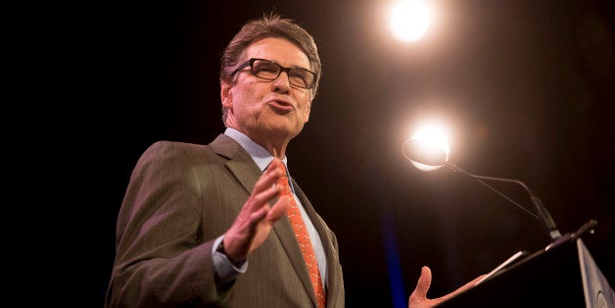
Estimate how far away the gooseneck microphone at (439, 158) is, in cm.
262.6
